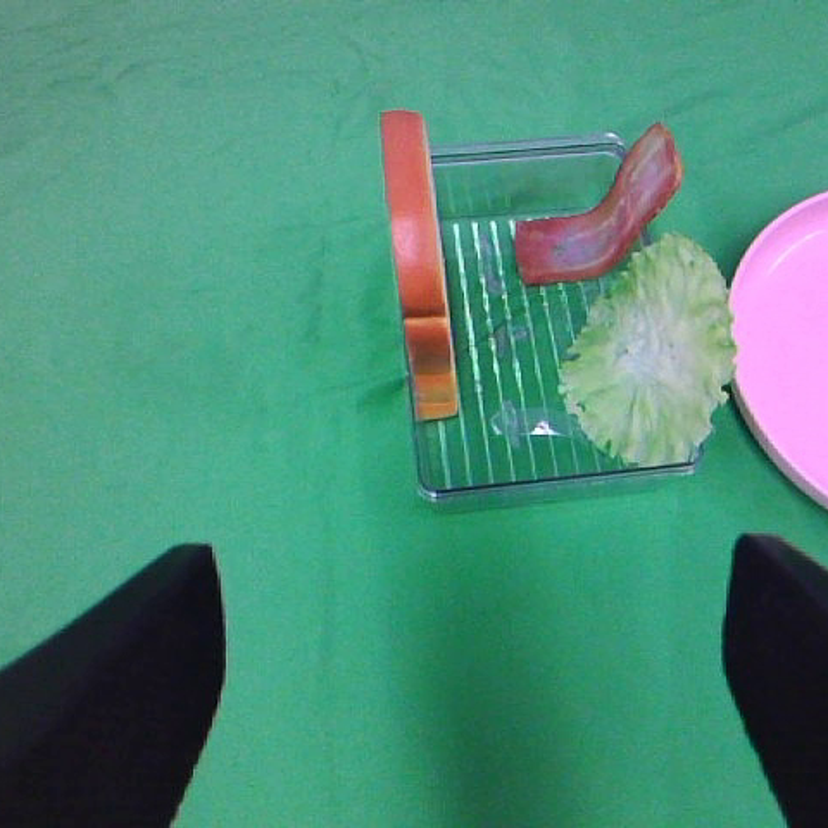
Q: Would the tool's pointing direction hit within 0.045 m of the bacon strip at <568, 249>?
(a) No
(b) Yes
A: a
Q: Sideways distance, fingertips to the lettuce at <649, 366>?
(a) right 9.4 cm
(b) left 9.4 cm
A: a
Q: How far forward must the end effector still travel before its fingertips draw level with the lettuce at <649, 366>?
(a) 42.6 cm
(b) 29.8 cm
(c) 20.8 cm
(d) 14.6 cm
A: b
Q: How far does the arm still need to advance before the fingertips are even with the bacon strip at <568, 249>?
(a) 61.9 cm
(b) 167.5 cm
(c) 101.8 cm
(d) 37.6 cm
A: d
